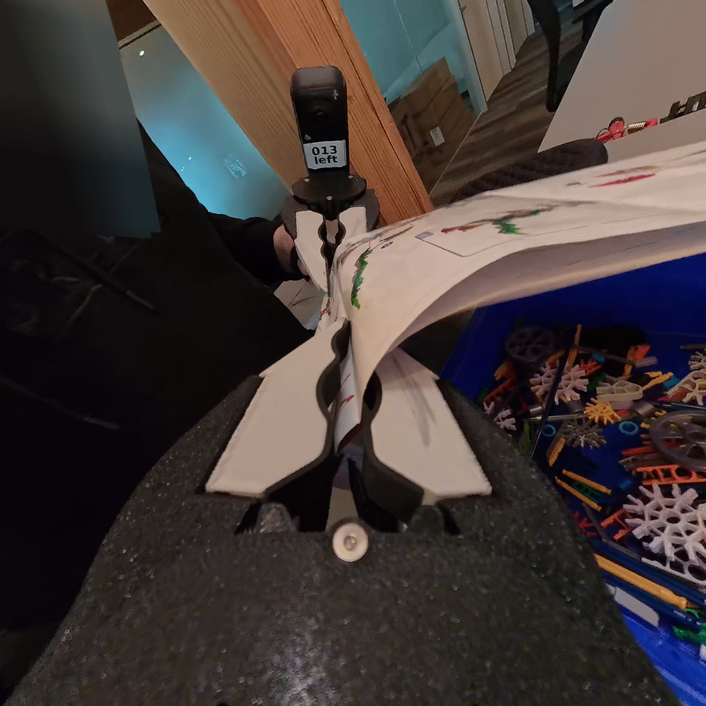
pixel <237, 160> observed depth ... 2.816m.
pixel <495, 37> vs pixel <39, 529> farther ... Pixel <495, 37>.
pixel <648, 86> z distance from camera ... 0.612m.
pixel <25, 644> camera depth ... 0.181m.
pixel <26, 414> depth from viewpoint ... 0.174m.
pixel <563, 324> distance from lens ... 0.261m.
